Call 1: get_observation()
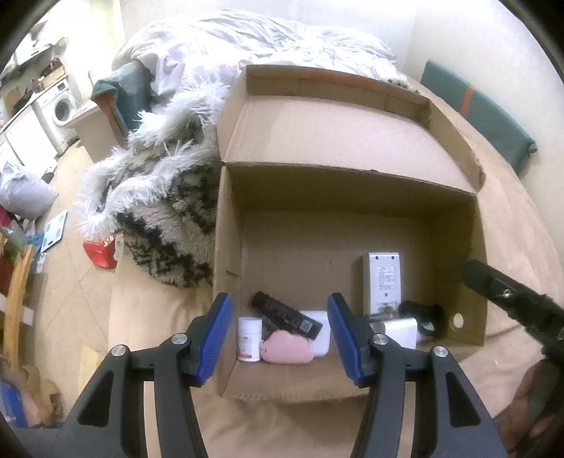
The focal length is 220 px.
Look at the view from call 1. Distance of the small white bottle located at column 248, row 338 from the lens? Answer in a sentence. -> The range from the camera to the small white bottle located at column 248, row 338 is 20.7 centimeters.
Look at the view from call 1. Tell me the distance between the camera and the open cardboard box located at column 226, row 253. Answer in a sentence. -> The depth at the open cardboard box located at column 226, row 253 is 17.0 centimeters.
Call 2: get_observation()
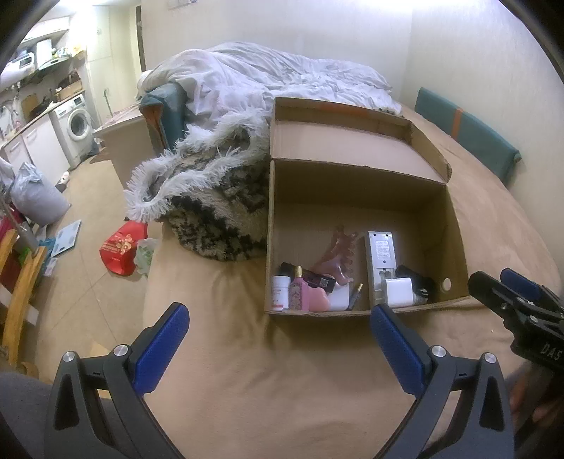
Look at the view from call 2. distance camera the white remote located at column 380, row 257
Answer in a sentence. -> The z-distance from the camera to the white remote located at column 380, row 257 is 30.7 centimeters.
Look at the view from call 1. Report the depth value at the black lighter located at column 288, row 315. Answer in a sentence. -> From where the picture was taken, the black lighter located at column 288, row 315 is about 21.5 centimeters away.
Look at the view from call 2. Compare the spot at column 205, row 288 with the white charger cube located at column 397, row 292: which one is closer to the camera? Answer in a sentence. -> Of the spot at column 205, row 288 and the white charger cube located at column 397, row 292, the lower depth value goes to the white charger cube located at column 397, row 292.
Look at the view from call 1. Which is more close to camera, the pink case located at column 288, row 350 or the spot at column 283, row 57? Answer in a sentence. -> Between the pink case located at column 288, row 350 and the spot at column 283, row 57, the lens is nearest to the pink case located at column 288, row 350.
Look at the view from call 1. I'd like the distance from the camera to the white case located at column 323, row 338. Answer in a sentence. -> The camera is separated from the white case located at column 323, row 338 by 21.8 centimeters.
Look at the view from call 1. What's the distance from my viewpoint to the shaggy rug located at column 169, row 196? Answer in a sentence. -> The depth at the shaggy rug located at column 169, row 196 is 21.8 centimeters.
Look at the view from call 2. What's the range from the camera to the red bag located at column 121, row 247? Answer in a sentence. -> The red bag located at column 121, row 247 sits 79.1 centimeters from the camera.
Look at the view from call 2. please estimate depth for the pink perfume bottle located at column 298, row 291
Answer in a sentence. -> From where the picture was taken, the pink perfume bottle located at column 298, row 291 is about 27.6 centimeters away.
